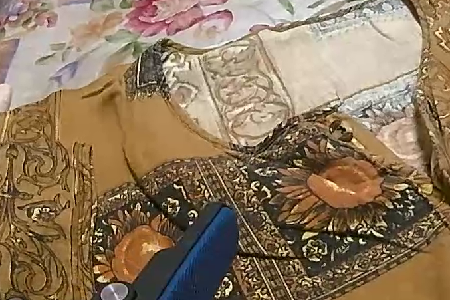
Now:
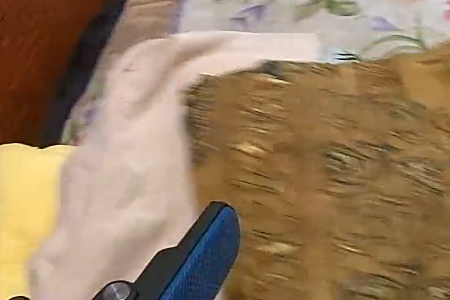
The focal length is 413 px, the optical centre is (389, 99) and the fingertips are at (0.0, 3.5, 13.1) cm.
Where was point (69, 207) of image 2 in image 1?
out of view
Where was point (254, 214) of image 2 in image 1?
out of view
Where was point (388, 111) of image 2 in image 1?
[28, 155]
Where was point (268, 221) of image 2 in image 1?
out of view
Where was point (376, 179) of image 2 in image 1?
out of view
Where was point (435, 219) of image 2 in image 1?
[30, 266]
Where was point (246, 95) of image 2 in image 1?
out of view
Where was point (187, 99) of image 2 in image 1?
out of view
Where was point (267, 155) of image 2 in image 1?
out of view
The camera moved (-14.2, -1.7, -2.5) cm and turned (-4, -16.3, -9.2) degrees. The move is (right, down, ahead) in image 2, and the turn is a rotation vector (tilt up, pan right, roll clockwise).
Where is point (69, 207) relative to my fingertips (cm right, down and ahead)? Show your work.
Same point in image 1: out of view, so can't triangulate
Depth by eye ≈ 14.5 cm
Right of the camera ≈ -15.0 cm
Down from the camera ≈ 5.0 cm
Offset = (right, down, depth) - fingertips = (-15.0, 5.0, 14.5) - (0.0, 3.5, 13.1) = (-15.0, 1.5, 1.4) cm
Is that point where the fingertips would close? no
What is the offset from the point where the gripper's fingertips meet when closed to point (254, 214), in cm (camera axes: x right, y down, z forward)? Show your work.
Same point in image 1: out of view, so can't triangulate
Depth by eye ≈ 15.3 cm
Right of the camera ≈ -5.3 cm
Down from the camera ≈ 4.6 cm
Offset = (right, down, depth) - fingertips = (-5.3, 4.6, 15.3) - (0.0, 3.5, 13.1) = (-5.3, 1.1, 2.2) cm
Is that point where the fingertips would close? no
